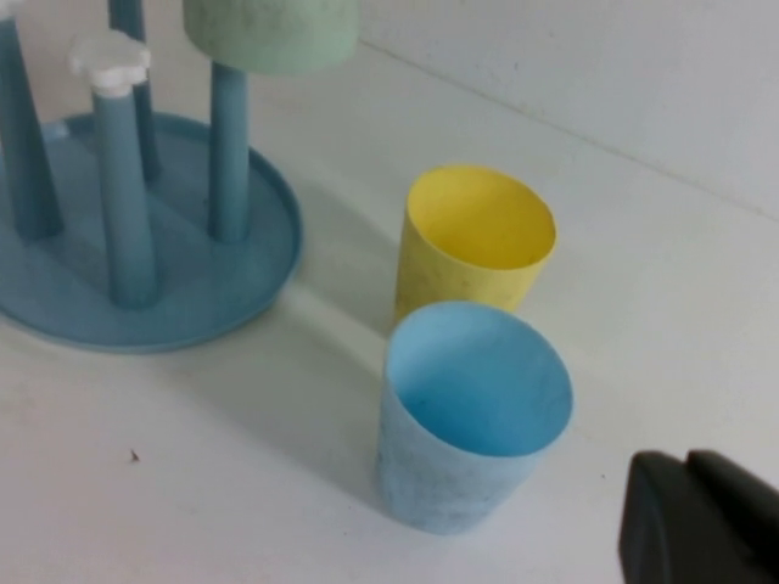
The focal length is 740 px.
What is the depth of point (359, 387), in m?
0.39
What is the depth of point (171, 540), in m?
0.32
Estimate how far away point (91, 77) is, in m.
0.28
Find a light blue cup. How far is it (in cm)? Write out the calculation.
Pixel: (477, 396)
Opposite edges: (468, 528), (483, 306)
Size in the image = sqrt((483 - 468)**2 + (528 - 306)**2) = 223 px
True size ~ 10.0 cm
Depth = focal length * true size / size in the image = 740 * 10.0 / 223 = 33.2 cm
